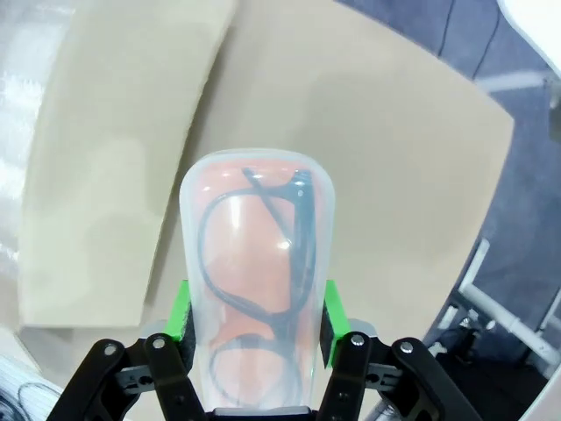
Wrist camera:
The actual distance between the surface at (403, 125) and the surface at (478, 277) is close to 1395 mm.
The segment joining the surface at (124, 13) and the surface at (515, 139) has a length of 1618 mm.
Of the surface at (515, 139) and the surface at (124, 13), the shallower in depth is the surface at (124, 13).
From the lens, the surface at (189, 96) is about 247 mm away.
Judging by eye, the surface at (505, 406) is 1014 mm from the camera.
Comparing how far the surface at (530, 74) and the surface at (403, 125) are from the camera, the nearer is the surface at (403, 125).
